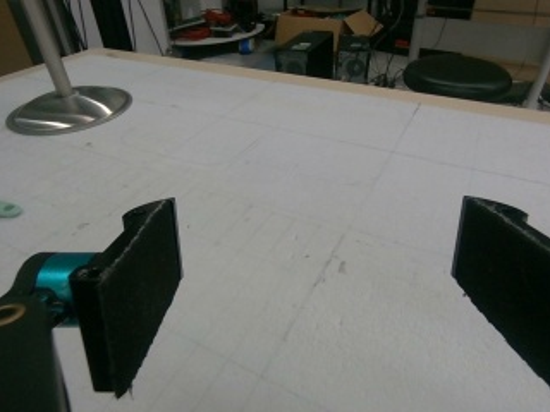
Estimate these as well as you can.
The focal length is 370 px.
does the spot at pixel <301, 42> exceed 100 inches in distance from the camera
(A) No (B) Yes
Answer: A
does the spot at pixel <193, 194> exceed 5 inches in distance from the camera
(A) Yes (B) No
Answer: A
does the spot at pixel <262, 368> exceed 3 inches in distance from the camera
(A) Yes (B) No
Answer: A
